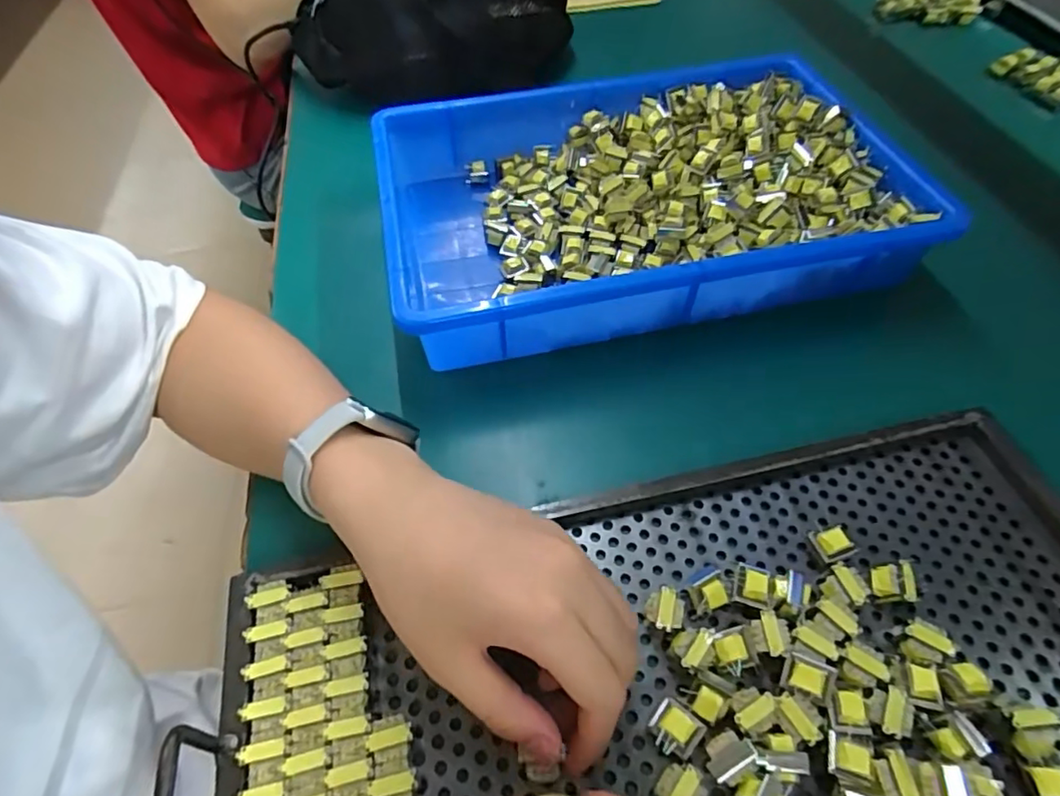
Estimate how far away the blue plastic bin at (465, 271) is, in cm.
43.7
